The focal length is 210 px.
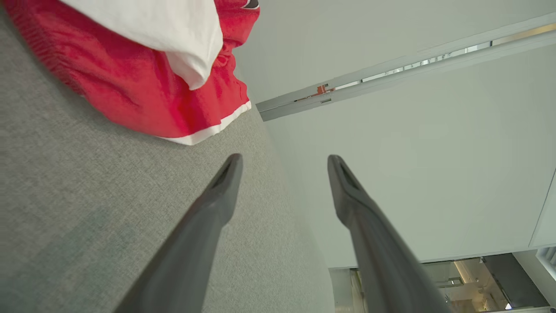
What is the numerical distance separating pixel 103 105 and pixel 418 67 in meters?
0.734

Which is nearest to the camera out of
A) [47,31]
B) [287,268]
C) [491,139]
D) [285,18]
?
[47,31]

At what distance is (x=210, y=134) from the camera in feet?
0.633

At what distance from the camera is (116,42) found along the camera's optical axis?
0.417 feet

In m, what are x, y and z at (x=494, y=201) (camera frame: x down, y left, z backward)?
(0.207, -0.863, -0.801)

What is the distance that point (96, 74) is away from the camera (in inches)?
4.48

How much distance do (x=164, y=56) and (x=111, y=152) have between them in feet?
0.254

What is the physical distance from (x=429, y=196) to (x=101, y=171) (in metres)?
1.023

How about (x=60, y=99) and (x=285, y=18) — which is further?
(x=285, y=18)

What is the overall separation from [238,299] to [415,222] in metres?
0.965

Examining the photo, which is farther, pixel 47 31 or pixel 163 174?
pixel 163 174

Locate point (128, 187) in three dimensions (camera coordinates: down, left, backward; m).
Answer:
(0.026, 0.103, -0.144)

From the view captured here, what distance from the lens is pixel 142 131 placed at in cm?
14.6

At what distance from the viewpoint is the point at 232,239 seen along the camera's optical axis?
9.24 inches

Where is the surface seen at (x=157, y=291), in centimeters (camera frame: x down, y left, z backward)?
(3.6, 3.0, -5.2)

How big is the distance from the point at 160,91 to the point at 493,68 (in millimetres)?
840

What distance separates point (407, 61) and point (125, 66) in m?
0.692

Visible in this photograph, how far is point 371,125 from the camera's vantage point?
0.721 m

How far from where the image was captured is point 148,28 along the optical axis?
0.410 feet

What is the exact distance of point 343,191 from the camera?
82mm

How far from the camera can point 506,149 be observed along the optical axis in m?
0.689

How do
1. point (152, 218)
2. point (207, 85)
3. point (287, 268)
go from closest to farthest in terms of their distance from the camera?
1. point (152, 218)
2. point (207, 85)
3. point (287, 268)

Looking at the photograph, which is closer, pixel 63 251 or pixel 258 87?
pixel 63 251
